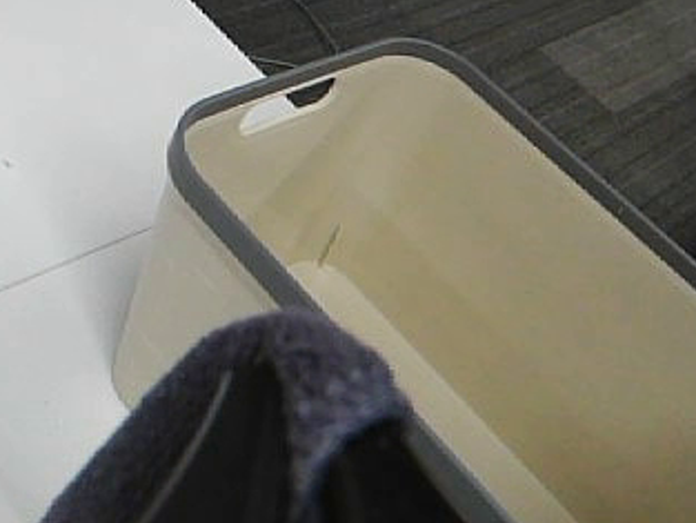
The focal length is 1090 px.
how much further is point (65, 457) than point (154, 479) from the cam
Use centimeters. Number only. 53.9
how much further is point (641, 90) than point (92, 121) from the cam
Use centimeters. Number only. 187.1
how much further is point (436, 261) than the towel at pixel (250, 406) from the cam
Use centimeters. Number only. 68.3
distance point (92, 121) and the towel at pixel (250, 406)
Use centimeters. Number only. 79.0
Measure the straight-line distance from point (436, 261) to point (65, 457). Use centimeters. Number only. 28.8
